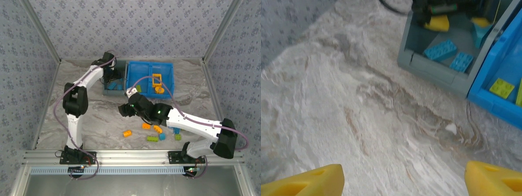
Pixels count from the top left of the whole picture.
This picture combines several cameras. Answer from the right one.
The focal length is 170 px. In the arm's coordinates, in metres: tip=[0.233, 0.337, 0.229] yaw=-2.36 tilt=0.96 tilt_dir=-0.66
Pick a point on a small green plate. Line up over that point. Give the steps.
Small green plate: pixel (501, 87)
Going straight down, the gripper lands at: (428, 189)
Error right in the image ≈ 0.146 m
Error up in the image ≈ 0.160 m
Image right, in the arm's axes = (cos(yaw), sin(yaw)) = (cos(-2.36), sin(-2.36)) = (-0.710, -0.704)
Image up, in the arm's axes = (-sin(yaw), cos(yaw)) = (0.704, -0.710)
Move = error right × image right + error up × image up = 0.146 × (-0.710, -0.704) + 0.160 × (0.704, -0.710) = (0.009, -0.216) m
Target = tip + move = (0.233, 0.337) + (0.009, -0.216) = (0.242, 0.121) m
Length of the move = √(0.009² + (-0.216)²) = 0.216 m
Lined up before the move (within 0.02 m)? 0.216 ≥ 0.02, so no
